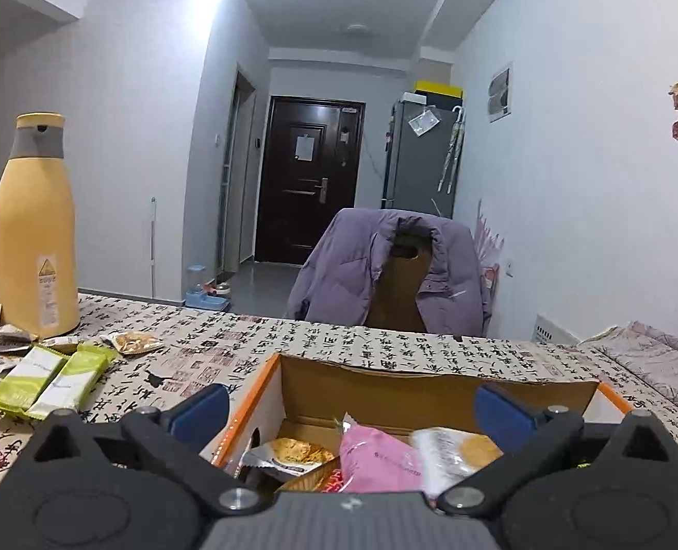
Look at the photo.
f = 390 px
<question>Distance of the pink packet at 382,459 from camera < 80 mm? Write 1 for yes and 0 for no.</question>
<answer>0</answer>
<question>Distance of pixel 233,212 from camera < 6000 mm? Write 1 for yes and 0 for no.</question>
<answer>1</answer>
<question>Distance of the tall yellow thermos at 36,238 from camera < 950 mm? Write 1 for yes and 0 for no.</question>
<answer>1</answer>
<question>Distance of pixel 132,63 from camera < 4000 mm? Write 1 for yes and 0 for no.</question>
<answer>1</answer>
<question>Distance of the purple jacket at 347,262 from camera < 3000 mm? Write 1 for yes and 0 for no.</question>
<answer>1</answer>
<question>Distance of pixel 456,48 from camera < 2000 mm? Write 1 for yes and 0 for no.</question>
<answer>0</answer>
